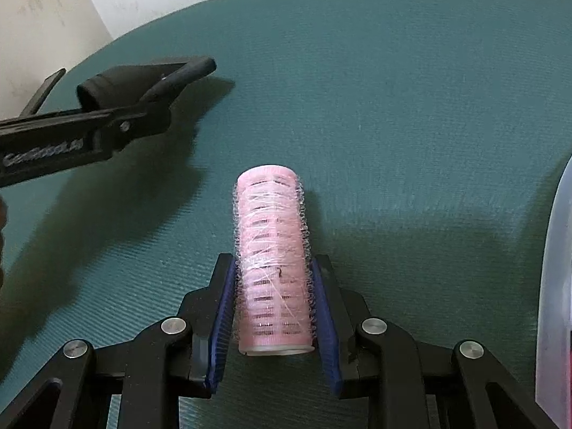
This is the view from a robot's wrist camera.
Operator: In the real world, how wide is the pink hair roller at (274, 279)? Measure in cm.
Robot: 2.4 cm
